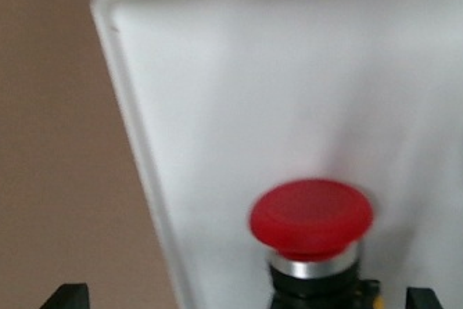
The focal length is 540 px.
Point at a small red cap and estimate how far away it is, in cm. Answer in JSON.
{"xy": [307, 221], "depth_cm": 17.5}
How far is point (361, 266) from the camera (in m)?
0.20
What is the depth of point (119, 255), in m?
0.37
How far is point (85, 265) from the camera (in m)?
0.37
